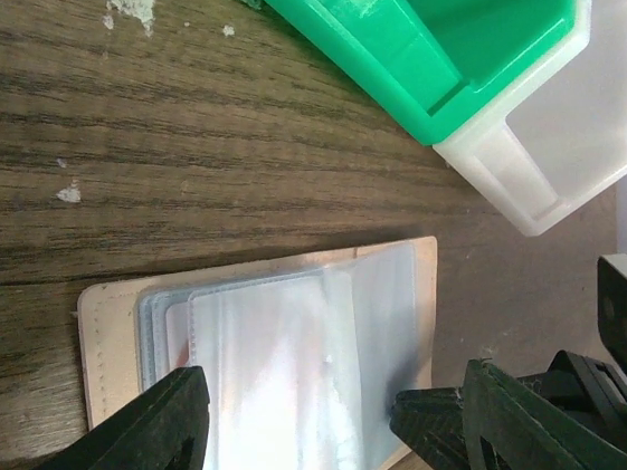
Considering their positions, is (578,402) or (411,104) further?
(578,402)

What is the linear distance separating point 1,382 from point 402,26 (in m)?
0.147

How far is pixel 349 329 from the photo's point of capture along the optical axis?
174 millimetres

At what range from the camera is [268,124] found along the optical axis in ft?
0.514

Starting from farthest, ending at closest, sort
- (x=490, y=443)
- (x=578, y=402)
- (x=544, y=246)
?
(x=544, y=246), (x=578, y=402), (x=490, y=443)

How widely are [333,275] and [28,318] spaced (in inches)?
3.87

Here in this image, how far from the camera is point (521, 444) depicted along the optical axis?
2.57 inches

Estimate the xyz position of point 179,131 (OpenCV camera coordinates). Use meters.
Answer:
(-0.040, -0.031, 0.133)

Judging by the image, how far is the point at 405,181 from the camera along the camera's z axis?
0.215m

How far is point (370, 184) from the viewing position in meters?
0.196

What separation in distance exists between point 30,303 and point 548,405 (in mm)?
112

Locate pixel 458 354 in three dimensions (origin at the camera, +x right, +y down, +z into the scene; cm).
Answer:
(8.5, 7.0, 25.2)

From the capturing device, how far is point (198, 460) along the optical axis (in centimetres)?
8.9

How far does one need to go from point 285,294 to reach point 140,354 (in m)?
0.050

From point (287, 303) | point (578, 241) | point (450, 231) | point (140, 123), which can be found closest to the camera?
point (140, 123)

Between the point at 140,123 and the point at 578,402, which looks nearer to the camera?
the point at 140,123

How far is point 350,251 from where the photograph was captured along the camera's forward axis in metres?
0.177

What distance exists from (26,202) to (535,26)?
0.558 feet

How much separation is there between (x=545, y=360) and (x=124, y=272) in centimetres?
35.1

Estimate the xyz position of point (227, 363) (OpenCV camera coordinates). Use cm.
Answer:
(-2.6, 3.9, 13.5)

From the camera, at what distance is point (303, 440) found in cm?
15.6

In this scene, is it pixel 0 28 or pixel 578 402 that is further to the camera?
pixel 578 402

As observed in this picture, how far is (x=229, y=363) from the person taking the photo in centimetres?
13.6
